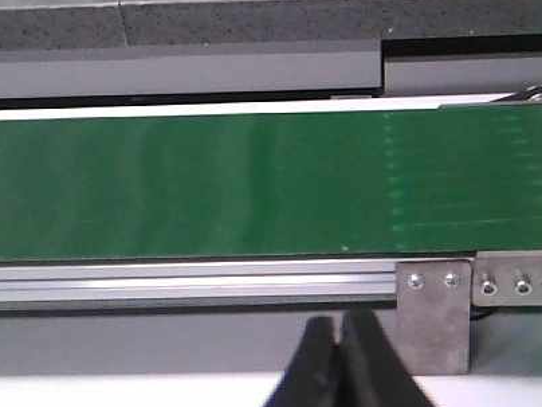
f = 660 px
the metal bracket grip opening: 3 cm
